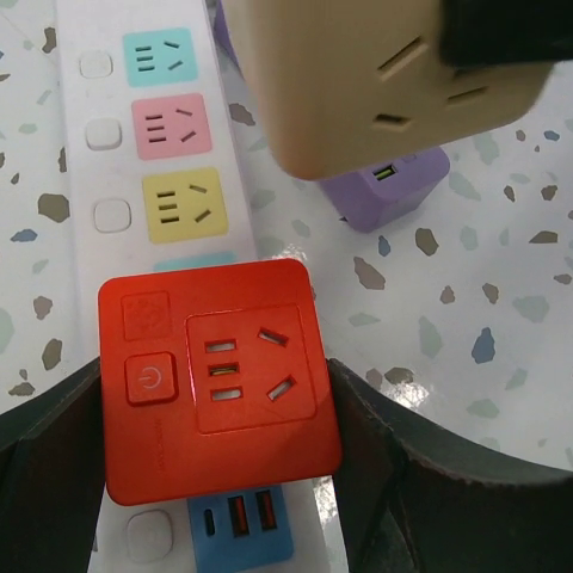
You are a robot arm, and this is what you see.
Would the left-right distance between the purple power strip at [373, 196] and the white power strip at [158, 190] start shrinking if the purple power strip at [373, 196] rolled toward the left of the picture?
Yes.
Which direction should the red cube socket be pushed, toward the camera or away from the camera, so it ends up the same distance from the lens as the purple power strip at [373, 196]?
Away from the camera.
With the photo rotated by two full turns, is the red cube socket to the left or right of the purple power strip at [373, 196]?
Left.
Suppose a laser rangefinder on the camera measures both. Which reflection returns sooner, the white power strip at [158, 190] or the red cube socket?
The red cube socket.
